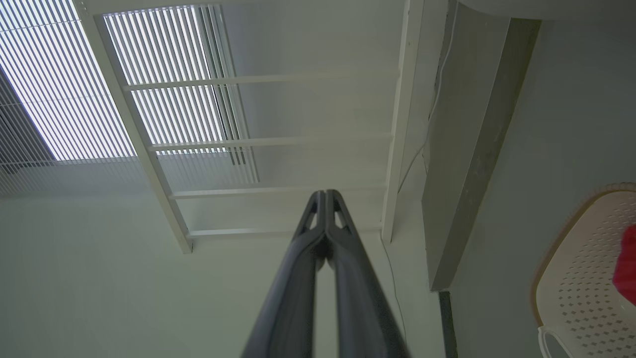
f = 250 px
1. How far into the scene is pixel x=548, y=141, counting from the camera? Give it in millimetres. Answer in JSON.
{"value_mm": 471}
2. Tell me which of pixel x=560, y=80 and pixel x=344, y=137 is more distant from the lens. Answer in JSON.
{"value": "pixel x=344, y=137"}
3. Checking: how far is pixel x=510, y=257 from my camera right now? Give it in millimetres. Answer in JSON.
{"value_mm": 589}
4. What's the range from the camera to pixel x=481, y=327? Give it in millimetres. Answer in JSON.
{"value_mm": 712}
